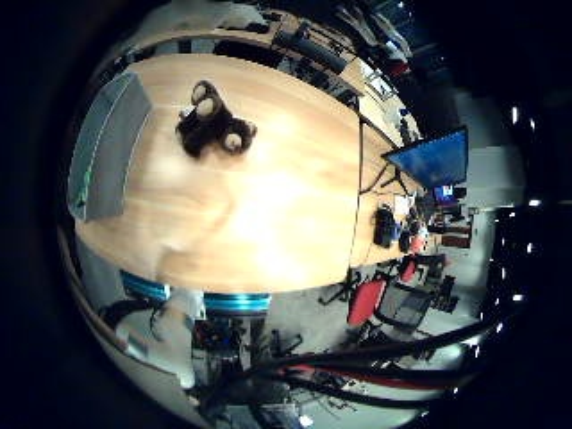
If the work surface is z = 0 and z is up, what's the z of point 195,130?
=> 40mm
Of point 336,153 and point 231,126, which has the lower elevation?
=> point 336,153
